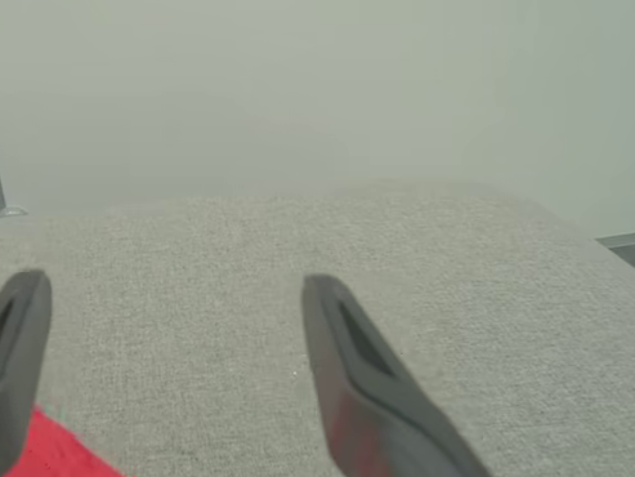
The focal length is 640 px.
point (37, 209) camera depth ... 27.7 inches
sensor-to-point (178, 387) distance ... 10.5 inches
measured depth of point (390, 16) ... 29.0 inches
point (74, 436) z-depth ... 9.0 inches
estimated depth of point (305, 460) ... 9.6 inches
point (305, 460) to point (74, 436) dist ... 3.5 inches
